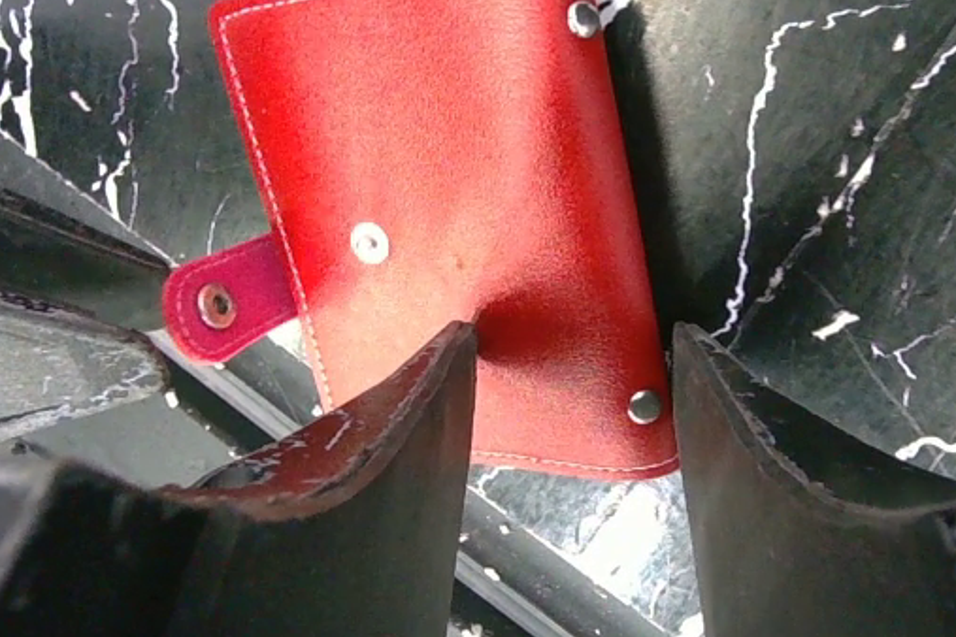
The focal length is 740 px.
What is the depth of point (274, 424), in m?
0.225
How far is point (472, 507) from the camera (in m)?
0.203
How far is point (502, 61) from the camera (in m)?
0.129
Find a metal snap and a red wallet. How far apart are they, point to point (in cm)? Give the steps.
Metal snap: pixel (214, 302), depth ≈ 15.4 cm
Red wallet: pixel (423, 98), depth ≈ 13.7 cm
Gap in the image plane ≈ 6.2 cm
Depth gap = 15.4 − 13.7 = 1.7 cm
Distance = √(gap in the image plane² + depth gap²) = √(6.2² + 1.7²) = 6.4 cm
